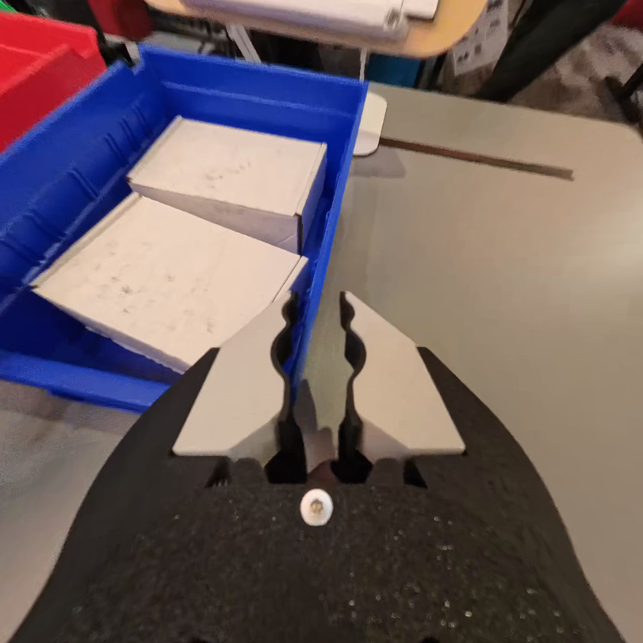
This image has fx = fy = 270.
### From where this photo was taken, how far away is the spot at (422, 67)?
The depth is 1459 mm.

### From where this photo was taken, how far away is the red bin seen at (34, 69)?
The depth is 211 mm.

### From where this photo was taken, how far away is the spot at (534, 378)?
The depth is 228 mm.

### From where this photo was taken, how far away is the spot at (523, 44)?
The depth is 1028 mm.

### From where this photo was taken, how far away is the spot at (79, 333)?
The depth is 221 mm.

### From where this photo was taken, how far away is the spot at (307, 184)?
The depth is 241 mm.

